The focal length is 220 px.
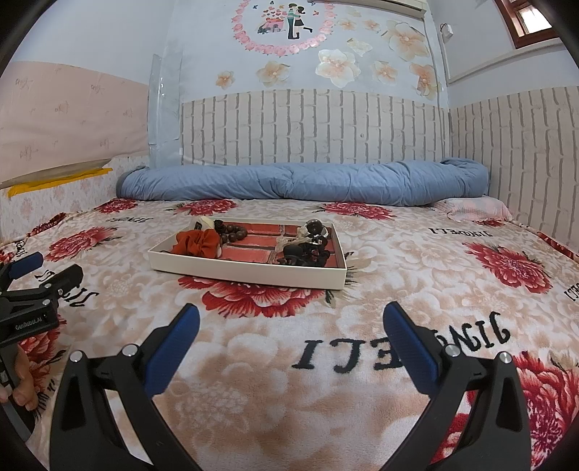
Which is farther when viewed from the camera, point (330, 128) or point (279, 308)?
point (330, 128)

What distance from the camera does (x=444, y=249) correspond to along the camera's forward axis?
43.7 cm

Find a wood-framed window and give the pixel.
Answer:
(524,18)

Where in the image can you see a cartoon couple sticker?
[292, 20]

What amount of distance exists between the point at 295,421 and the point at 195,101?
164.9 centimetres

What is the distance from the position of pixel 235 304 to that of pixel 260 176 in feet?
2.46

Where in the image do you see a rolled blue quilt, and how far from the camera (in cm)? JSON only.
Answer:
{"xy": [304, 183], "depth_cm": 92.1}

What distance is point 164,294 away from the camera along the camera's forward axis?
284 millimetres

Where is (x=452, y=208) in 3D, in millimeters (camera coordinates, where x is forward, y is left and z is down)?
(748, -678, -123)

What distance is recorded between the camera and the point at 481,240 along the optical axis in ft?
1.64

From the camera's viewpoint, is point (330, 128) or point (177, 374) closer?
point (177, 374)

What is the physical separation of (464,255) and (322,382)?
449 millimetres

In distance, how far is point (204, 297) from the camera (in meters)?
0.28

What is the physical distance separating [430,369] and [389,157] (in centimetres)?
143.2

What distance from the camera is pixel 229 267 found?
0.32 metres

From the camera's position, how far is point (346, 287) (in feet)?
1.07

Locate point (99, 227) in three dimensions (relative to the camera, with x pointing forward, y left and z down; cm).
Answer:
(57.9, 68.3, -3.6)

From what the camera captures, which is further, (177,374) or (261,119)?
(261,119)

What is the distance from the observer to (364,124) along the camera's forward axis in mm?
1191

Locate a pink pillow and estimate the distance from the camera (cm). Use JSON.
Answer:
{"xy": [474, 208], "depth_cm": 71.6}

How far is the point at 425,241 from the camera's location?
1.589 ft
